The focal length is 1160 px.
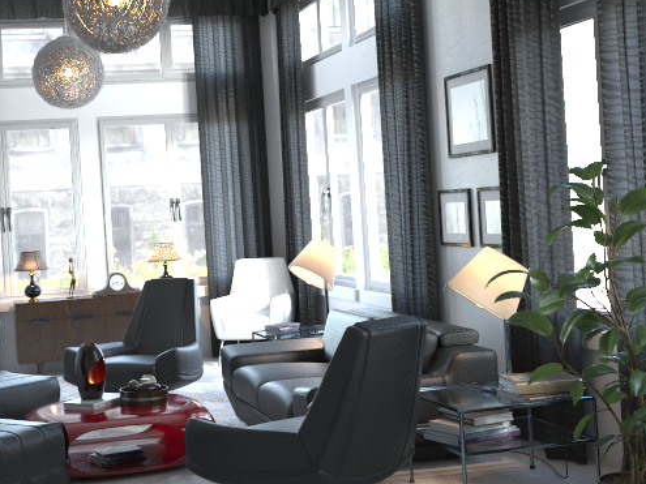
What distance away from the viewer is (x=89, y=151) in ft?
31.3

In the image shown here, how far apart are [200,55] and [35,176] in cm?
172

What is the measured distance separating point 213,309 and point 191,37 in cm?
239

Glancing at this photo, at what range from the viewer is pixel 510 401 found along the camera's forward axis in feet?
15.6

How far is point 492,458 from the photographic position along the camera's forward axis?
5.56 meters

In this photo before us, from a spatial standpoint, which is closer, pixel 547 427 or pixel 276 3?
pixel 547 427

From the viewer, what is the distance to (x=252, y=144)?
982 centimetres

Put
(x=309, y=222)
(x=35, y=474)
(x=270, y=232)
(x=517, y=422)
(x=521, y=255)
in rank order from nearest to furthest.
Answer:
(x=35, y=474) < (x=517, y=422) < (x=521, y=255) < (x=309, y=222) < (x=270, y=232)

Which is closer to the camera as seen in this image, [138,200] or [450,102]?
[450,102]

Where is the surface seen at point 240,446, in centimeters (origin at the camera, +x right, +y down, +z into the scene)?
(-31, 76, 429)

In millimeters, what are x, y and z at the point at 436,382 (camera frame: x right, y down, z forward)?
(510, 638, 5325)

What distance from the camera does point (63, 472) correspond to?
493cm

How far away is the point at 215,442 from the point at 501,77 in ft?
8.26

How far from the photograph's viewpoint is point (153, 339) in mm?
7455

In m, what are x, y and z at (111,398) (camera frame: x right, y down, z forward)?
(-1.06, 0.79, 5.76)

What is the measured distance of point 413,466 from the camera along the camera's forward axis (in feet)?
17.9

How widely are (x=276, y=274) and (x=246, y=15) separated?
2226 millimetres

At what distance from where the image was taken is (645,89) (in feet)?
15.1

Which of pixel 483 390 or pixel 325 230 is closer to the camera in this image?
pixel 483 390

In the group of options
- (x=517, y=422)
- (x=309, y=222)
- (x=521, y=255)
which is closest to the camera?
(x=517, y=422)

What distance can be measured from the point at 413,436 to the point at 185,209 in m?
5.63

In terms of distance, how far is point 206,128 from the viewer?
31.9ft

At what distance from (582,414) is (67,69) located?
4.45 meters
